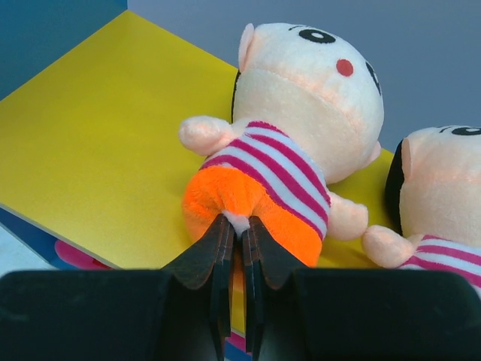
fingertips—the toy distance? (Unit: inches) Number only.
1.9

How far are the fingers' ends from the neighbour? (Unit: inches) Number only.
4.8

